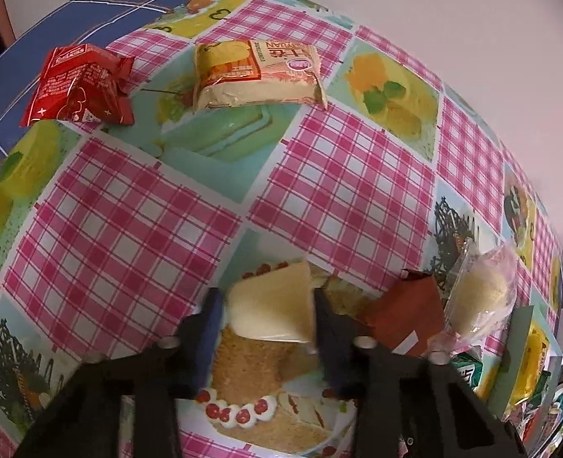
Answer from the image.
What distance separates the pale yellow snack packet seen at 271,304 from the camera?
10.8 cm
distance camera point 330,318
9.4 cm
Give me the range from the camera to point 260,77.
13.5 cm
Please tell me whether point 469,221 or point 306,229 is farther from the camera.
Point 469,221
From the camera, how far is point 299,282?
11.0 cm
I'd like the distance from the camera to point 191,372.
6.6 cm
